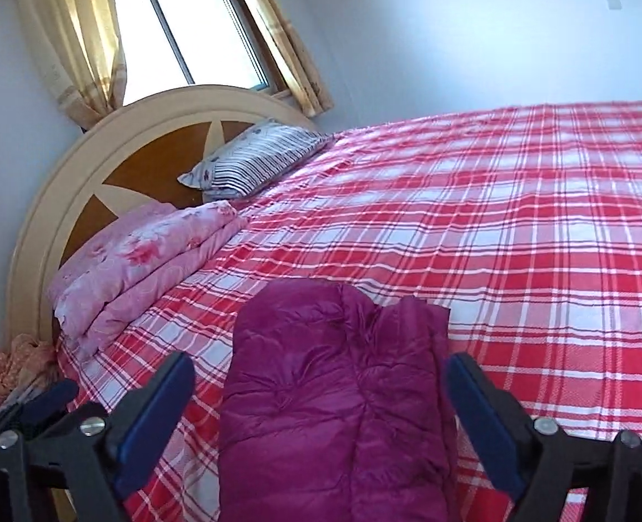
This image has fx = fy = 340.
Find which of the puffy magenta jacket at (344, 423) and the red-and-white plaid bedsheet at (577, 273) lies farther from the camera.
red-and-white plaid bedsheet
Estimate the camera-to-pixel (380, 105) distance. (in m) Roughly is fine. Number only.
2.26
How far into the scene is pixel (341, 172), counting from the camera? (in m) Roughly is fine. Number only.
1.07
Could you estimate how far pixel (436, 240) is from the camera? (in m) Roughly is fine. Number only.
0.56
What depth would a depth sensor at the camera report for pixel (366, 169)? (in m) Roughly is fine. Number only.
1.01
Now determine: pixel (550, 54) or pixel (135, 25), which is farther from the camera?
pixel (550, 54)
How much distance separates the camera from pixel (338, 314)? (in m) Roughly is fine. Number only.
0.35
